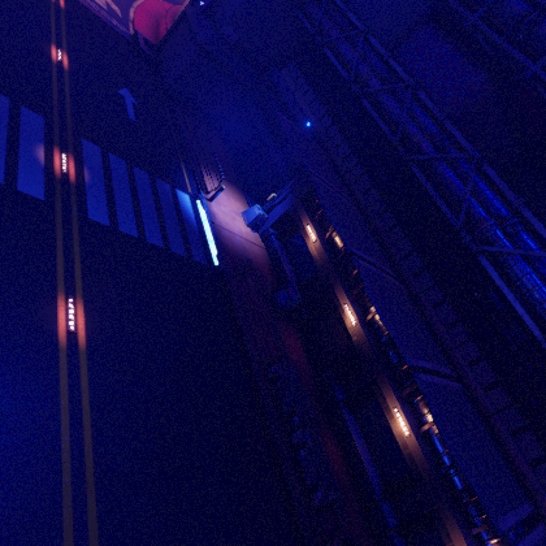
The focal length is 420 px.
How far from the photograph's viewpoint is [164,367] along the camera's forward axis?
1276cm

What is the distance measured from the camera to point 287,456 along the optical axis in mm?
13655

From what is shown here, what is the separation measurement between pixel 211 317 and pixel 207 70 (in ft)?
57.4

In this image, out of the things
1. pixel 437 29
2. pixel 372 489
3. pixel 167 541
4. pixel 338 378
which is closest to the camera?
pixel 167 541

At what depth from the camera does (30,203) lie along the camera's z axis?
13.3 m

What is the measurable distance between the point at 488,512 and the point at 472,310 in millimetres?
8307

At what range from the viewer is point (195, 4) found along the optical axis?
93.3 feet

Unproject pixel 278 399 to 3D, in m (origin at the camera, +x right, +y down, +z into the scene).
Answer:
(0.28, 4.76, 15.28)

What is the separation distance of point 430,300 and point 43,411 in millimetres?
12753

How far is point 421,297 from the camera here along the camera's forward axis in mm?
15738

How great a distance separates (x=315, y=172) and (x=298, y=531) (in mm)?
12584

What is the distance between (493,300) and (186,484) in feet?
40.3

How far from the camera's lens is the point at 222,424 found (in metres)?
12.9

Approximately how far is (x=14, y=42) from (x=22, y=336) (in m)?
13.9

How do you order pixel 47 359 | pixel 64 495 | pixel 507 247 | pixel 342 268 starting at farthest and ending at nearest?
pixel 342 268 → pixel 507 247 → pixel 47 359 → pixel 64 495

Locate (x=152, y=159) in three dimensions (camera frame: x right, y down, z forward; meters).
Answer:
(-5.44, -5.19, 20.54)

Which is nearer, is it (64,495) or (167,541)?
(64,495)

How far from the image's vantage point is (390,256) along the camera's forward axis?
17.3 m

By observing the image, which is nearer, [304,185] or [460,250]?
[460,250]

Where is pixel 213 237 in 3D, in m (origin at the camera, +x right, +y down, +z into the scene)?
(-2.58, -1.55, 19.59)

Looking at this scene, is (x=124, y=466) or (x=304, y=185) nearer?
(x=124, y=466)

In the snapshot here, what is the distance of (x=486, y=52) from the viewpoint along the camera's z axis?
21798 millimetres

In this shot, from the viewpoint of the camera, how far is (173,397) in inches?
483
